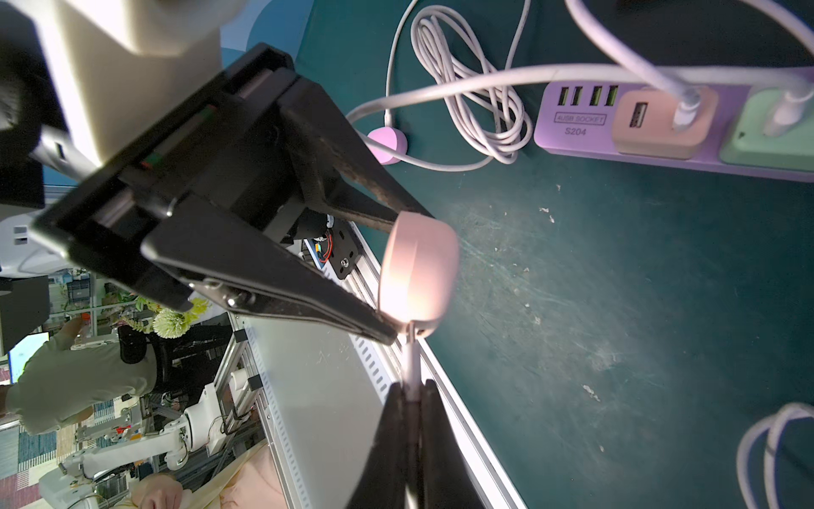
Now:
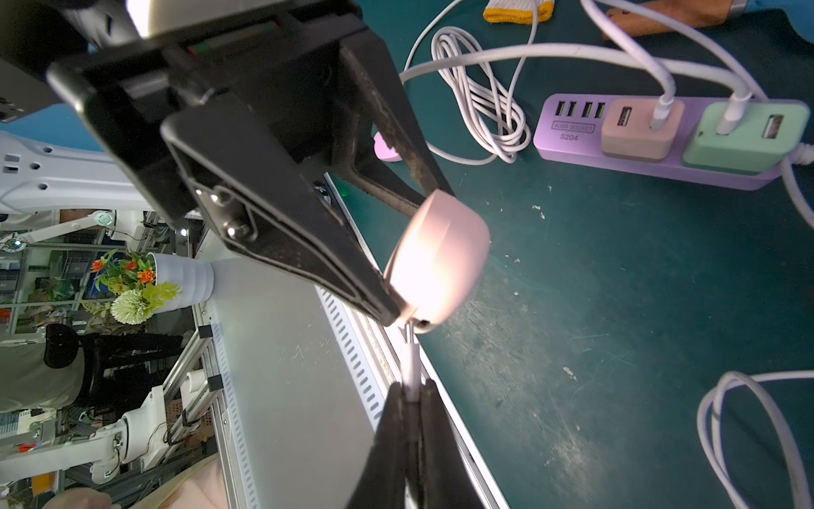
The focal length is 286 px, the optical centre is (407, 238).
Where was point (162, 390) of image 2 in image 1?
[213, 386]
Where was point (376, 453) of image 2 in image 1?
on the gripper
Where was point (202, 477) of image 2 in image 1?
[258, 461]
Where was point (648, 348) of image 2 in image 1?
[680, 369]
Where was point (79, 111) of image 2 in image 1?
moved
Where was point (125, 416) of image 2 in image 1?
[186, 412]
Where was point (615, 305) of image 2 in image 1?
[640, 320]
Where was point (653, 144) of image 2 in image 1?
[677, 147]
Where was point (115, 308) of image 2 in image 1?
[156, 326]
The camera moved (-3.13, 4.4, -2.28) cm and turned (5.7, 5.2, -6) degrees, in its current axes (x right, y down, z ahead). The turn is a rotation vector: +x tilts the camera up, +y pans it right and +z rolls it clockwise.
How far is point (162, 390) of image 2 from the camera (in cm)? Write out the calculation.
Same point in image 1: (213, 386)
Lens distortion: small, but non-square pixels can throw off triangulation
Estimated depth ≈ 80.7 cm
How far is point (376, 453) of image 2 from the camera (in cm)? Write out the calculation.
Same point in image 1: it moves with the camera, so can't triangulate
Estimated depth ≈ 7.1 cm
